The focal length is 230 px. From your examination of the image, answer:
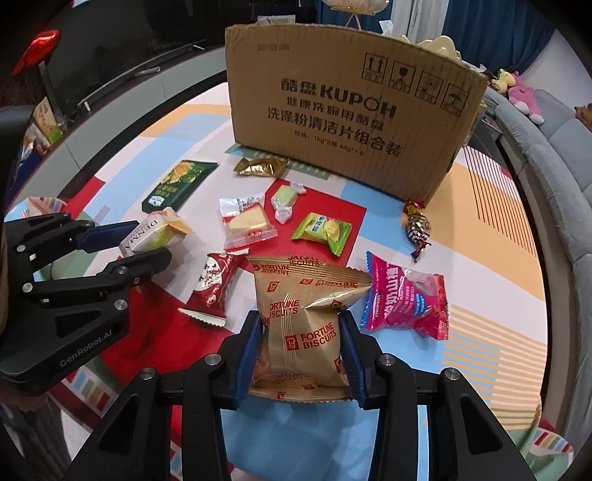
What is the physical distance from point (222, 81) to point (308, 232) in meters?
1.725

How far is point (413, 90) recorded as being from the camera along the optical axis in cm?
11.8

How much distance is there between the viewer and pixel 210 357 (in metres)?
0.073

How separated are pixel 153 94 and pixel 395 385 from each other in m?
1.447

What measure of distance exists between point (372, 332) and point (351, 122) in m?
0.168

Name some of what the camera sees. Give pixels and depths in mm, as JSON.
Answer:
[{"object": "pink pack", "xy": [407, 296], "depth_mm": 129}]

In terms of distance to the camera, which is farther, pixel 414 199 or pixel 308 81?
pixel 414 199

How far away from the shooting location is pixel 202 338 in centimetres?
14.3

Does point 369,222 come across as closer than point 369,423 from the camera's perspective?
No

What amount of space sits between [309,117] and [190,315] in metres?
0.189

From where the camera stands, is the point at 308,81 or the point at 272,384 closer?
the point at 272,384

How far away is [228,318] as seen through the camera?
152 millimetres

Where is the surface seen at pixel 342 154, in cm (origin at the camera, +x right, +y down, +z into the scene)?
(4.1, -9.6, 20.0)

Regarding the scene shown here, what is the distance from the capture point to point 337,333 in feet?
0.312

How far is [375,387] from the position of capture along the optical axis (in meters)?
0.063

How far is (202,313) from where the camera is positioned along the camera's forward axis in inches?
5.45

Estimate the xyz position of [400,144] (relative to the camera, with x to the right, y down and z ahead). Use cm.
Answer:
(8.4, -9.3, 16.2)

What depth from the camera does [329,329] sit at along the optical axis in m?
0.093
